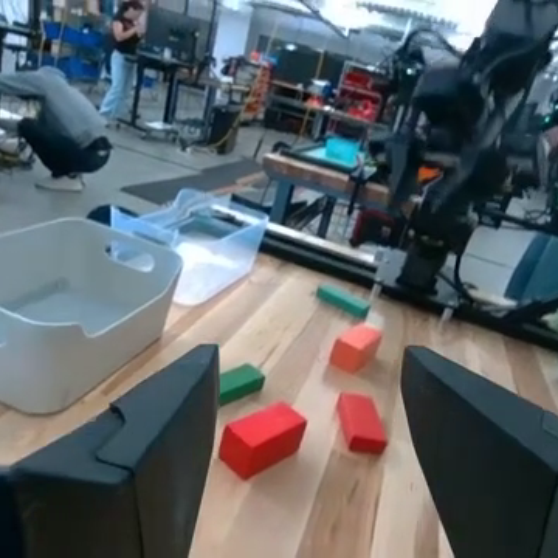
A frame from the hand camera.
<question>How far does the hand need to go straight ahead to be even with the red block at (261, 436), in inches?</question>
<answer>8 in</answer>
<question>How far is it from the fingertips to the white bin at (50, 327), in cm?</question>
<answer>26 cm</answer>
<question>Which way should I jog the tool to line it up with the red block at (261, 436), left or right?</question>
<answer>Left</answer>
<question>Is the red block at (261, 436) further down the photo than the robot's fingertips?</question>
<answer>Yes</answer>
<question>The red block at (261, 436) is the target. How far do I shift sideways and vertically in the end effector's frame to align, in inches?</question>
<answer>1 in to the left, 7 in down</answer>
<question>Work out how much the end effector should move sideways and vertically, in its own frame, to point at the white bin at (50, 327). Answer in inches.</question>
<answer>6 in to the left, 3 in down</answer>
